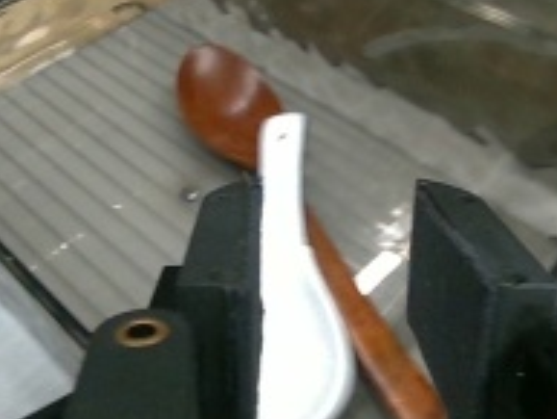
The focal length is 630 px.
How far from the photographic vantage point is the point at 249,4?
0.889ft

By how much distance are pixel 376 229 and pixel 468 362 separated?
0.505ft

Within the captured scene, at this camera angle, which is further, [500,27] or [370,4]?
[370,4]

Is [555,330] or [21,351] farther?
[21,351]

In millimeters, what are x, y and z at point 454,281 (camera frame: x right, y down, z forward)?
(23, 10, 83)

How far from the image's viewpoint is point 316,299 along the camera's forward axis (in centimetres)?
19.7

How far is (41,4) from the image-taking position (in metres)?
0.292

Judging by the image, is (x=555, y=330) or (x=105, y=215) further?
(x=105, y=215)

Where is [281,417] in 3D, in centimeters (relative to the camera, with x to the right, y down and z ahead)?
(0.1, 5.8, 17.5)

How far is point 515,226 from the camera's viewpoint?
0.232 m

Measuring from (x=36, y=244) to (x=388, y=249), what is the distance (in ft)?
0.424

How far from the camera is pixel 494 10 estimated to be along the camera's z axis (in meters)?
0.196

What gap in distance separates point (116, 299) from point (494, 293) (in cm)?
16.7

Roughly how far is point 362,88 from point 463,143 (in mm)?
47

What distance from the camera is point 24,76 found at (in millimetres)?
293

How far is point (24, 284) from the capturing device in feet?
0.434

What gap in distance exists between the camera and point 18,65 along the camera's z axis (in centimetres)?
29.3
